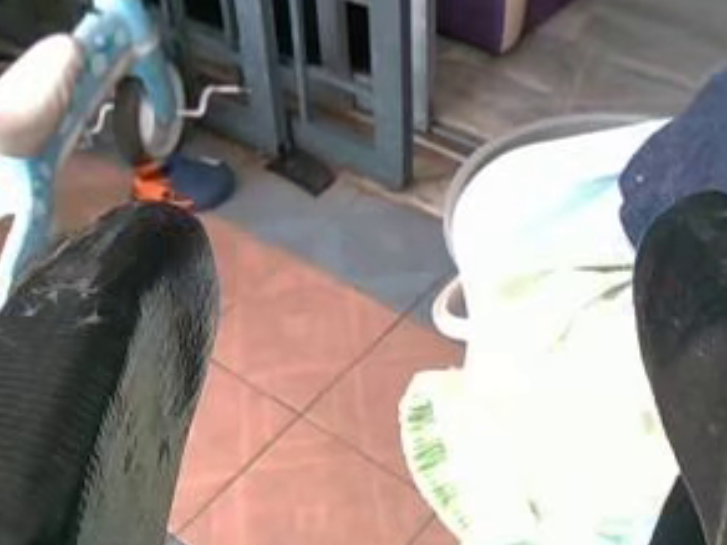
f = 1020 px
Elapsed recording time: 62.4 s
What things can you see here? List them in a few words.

Tiled floor, barred gate, small bike, shoe, pale cloth, tub, black gripper fingers.

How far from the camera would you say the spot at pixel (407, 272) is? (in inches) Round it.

48 inches.

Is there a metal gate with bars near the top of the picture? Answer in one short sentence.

Yes, a grey barred gate stands near the top.

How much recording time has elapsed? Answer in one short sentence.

The elapsed recording time is 62.4 seconds.

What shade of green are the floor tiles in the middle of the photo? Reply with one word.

Reddish-orange

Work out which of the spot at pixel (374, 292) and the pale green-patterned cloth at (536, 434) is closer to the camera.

The pale green-patterned cloth at (536, 434).

